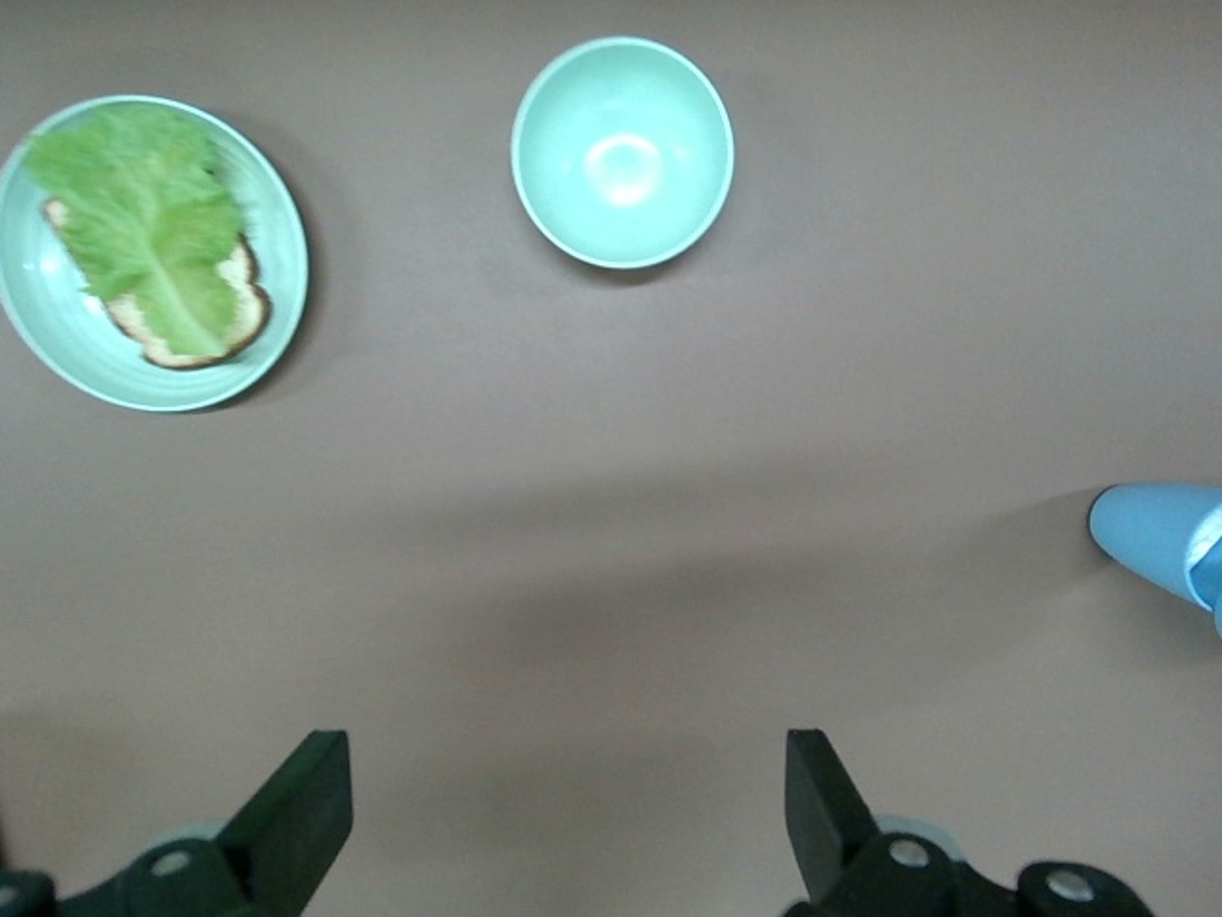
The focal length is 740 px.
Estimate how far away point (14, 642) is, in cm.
53.7
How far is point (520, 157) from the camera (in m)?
0.454
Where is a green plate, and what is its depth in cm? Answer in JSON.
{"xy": [65, 325], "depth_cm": 49.0}
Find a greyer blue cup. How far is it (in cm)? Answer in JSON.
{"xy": [1159, 530], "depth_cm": 46.1}
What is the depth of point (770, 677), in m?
0.560
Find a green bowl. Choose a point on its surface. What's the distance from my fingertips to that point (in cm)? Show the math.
Where the fingertips would meet: at (570, 746), depth: about 16.4 cm
Green bowl: at (621, 128), depth: about 47.9 cm
Forward = object depth - fingertip depth = 47.9 - 16.4 = 31.5 cm
Right of the fingertips: about 1.3 cm
Down from the fingertips: about -28.2 cm
Total distance = sqrt(forward^2 + right^2 + down^2) = sqrt(31.5^2 + 1.3^2 + (-28.2)^2) = 42.3 cm
